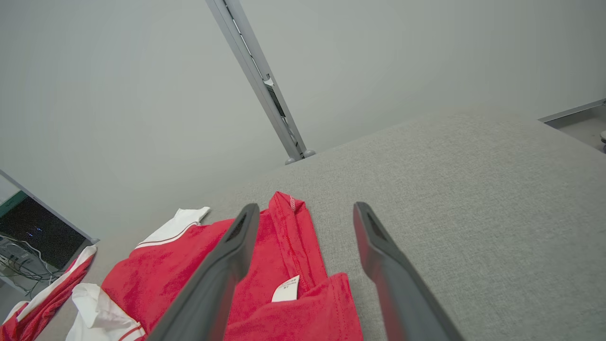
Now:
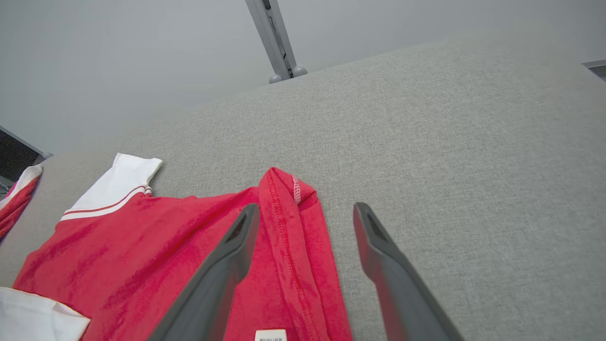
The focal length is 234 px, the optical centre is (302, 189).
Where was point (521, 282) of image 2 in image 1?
[496, 292]
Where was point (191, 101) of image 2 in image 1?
[221, 186]
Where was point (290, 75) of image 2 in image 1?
[302, 157]
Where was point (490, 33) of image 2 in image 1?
[451, 108]
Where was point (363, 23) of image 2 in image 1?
[356, 113]
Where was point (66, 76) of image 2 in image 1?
[122, 174]
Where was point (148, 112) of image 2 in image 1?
[185, 198]
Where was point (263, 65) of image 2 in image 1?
[280, 152]
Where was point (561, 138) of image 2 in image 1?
[515, 175]
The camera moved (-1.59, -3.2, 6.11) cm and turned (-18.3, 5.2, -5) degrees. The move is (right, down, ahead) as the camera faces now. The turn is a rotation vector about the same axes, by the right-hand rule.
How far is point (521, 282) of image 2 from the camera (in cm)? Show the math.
In image 1: (496, 292)
Lens distortion: too large to triangulate
Depth by eye ≈ 15.3 cm
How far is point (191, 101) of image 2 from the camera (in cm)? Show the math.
In image 1: (221, 186)
Lens distortion: small
Without the rotation = (221, 186) rotated by (18.3, -5.2, 5) degrees = (194, 98)
Shift in x = 194 - 191 = 3 px, too small to triangulate
Depth by eye ≈ 72.1 cm
